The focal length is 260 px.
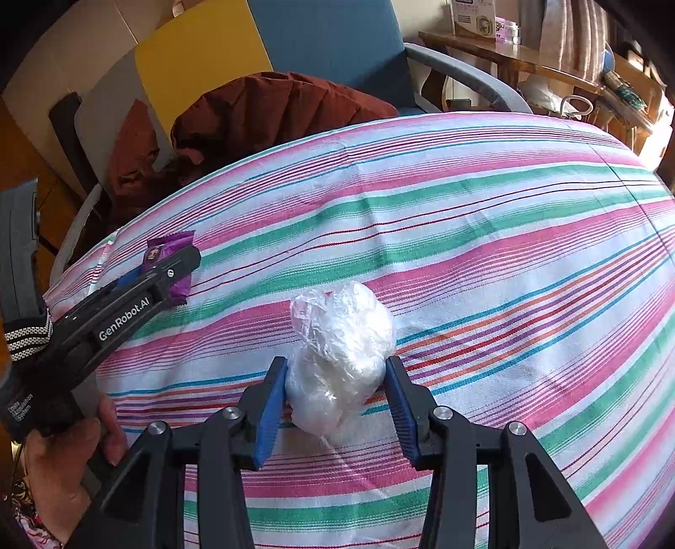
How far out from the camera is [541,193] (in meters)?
0.150

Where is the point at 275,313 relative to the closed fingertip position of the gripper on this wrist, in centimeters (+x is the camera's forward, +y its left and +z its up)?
(2.3, 3.7, 2.6)

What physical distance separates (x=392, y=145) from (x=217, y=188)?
17.9 centimetres

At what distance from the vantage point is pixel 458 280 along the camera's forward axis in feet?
0.451

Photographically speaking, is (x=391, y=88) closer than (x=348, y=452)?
No

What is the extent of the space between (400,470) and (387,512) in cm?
2.4

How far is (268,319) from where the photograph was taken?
5.95 inches

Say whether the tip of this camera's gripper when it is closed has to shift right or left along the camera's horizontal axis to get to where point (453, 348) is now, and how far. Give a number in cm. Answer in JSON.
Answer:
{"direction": "right", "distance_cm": 5.9}

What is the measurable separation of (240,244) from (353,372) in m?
0.138

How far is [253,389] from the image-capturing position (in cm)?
9.2

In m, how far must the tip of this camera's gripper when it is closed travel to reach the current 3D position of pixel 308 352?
0.031

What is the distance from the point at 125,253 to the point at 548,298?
0.399m

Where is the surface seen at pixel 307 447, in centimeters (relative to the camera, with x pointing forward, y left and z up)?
(11.5, 1.4, -7.7)

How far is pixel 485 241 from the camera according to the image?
0.472 feet

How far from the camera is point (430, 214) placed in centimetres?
16.2

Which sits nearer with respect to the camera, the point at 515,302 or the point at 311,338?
the point at 311,338

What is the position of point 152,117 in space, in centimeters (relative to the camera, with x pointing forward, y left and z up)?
(49.9, 55.9, 54.3)

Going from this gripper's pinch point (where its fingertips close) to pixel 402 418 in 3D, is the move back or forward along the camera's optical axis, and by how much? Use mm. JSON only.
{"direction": "back", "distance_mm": 48}

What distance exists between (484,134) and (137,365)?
1.240ft

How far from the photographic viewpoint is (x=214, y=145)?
1.180ft

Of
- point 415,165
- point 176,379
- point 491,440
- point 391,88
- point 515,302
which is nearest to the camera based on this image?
point 491,440

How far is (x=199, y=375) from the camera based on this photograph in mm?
143

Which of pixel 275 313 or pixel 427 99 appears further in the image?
pixel 427 99

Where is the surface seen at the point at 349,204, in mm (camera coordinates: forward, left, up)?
(180, -10, 65)

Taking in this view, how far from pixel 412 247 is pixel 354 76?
0.695 m

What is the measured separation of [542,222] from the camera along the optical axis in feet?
0.460

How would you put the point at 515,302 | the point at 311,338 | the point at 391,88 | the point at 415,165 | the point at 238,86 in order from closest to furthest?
the point at 311,338
the point at 515,302
the point at 415,165
the point at 238,86
the point at 391,88
